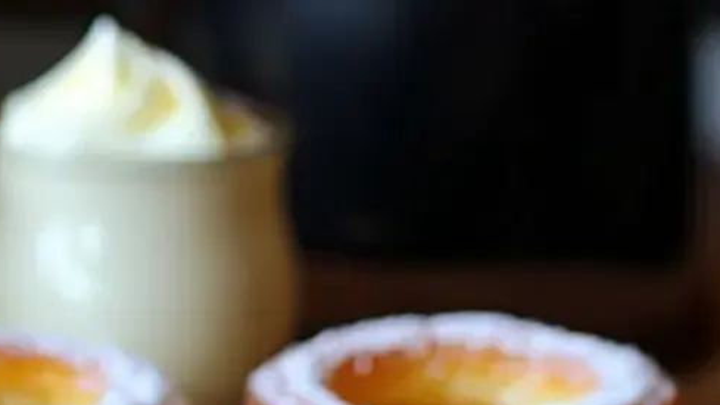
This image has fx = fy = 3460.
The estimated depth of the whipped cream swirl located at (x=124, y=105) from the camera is 853mm.
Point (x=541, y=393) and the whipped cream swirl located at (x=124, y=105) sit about 146mm from each other.
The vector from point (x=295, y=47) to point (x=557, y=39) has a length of 70mm.
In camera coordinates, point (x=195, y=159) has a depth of 843mm.
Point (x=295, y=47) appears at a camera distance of 911mm.
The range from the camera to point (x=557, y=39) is 892mm.
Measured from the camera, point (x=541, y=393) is 772mm away.
